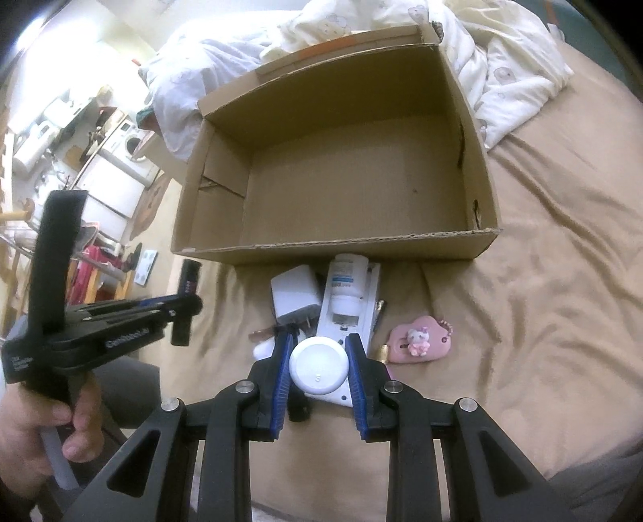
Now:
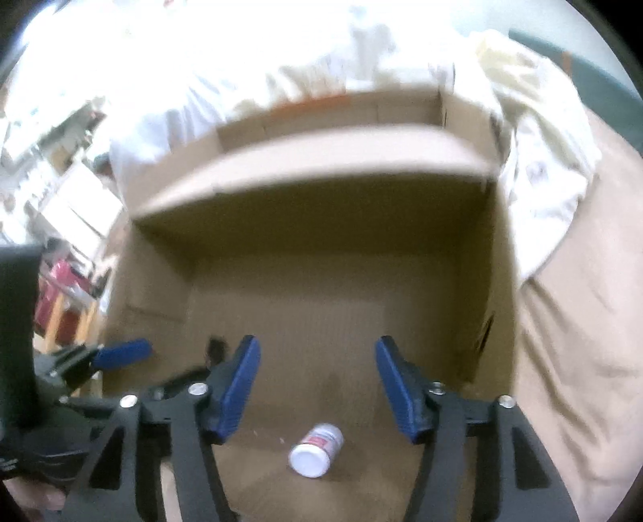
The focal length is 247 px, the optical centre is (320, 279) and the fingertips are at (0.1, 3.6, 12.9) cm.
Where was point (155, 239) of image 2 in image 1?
[220, 133]
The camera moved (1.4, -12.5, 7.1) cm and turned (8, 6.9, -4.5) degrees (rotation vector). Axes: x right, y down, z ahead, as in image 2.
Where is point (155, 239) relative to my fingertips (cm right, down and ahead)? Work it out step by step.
Same point in image 1: (220, 133)
Lens distortion: too large to triangulate
Depth by eye ≈ 19.9 cm
Right of the camera ≈ -16.0 cm
Down from the camera ≈ -3.8 cm
Offset = (right, down, depth) - fingertips = (-16.0, -3.8, 19.9) - (0.1, 3.6, 12.9) = (-16.1, -7.4, 7.0) cm
If I closed now, would that point be between the fingertips? no
